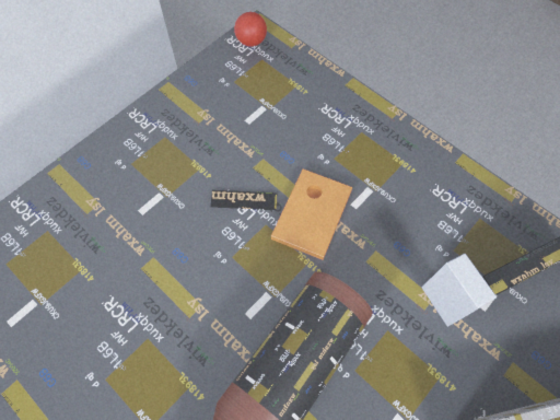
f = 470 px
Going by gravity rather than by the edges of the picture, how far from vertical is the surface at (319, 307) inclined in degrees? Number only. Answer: 77
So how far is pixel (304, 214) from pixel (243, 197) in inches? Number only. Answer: 2.7
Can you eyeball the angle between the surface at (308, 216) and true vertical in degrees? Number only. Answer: 90
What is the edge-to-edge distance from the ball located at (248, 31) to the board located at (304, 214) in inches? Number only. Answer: 7.1
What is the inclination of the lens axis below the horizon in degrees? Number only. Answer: 65
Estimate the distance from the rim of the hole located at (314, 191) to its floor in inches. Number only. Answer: 0.3
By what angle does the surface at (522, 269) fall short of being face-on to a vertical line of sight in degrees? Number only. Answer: 0
